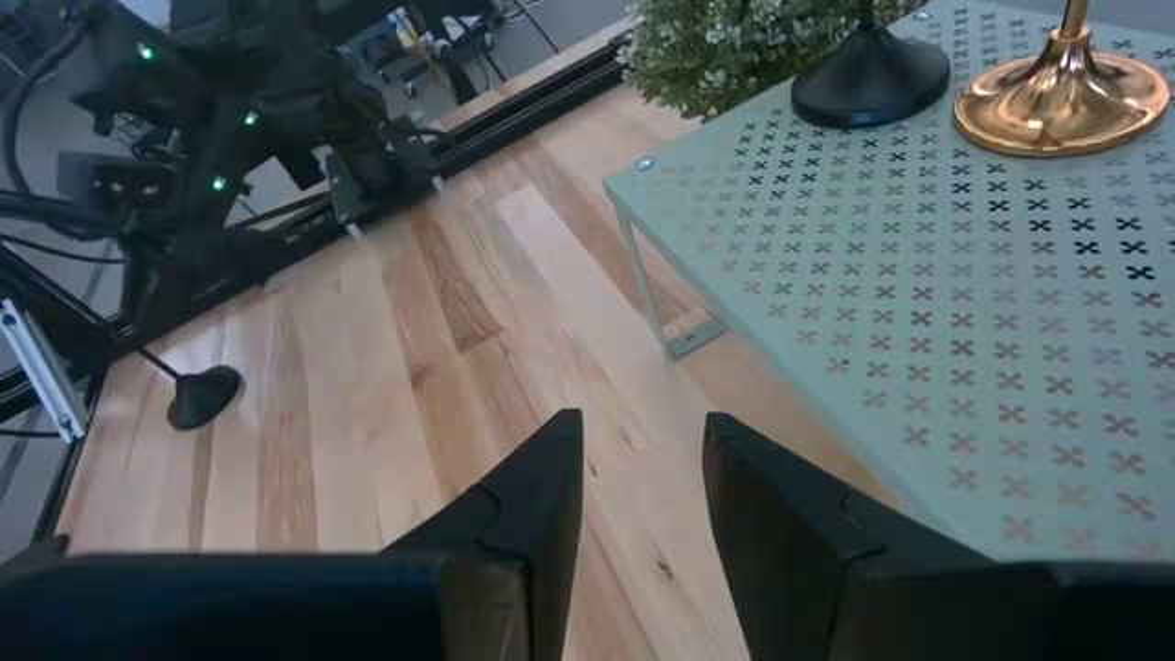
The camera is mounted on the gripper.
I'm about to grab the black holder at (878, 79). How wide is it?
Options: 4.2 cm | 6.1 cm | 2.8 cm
6.1 cm
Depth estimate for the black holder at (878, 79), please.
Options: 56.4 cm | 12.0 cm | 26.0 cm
26.0 cm
